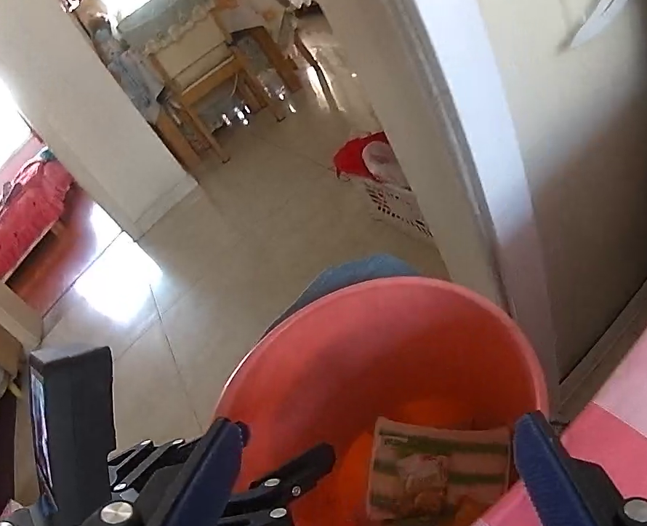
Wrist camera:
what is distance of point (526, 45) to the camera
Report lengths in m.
Close to 0.338 m.
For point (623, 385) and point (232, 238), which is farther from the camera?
Point (232, 238) is the farther one.
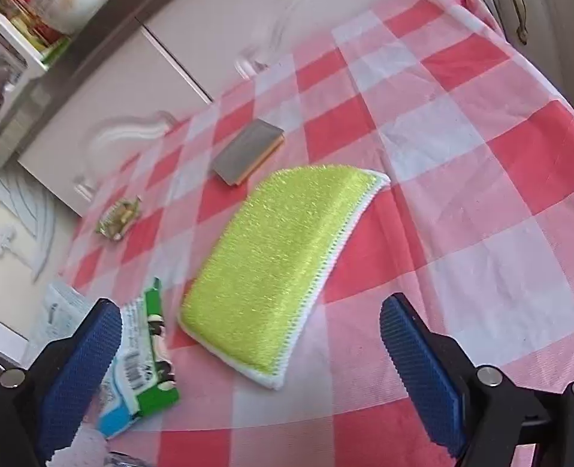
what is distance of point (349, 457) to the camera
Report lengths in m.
Close to 0.130 m.
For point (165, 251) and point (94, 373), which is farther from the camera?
Point (165, 251) is the farther one.
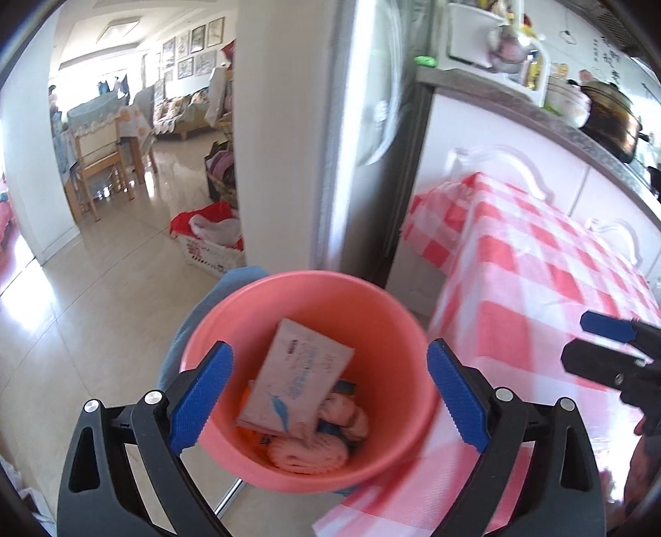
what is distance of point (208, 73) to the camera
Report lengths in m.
Close to 2.898 m.
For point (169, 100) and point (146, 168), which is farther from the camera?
Point (169, 100) is the farther one.
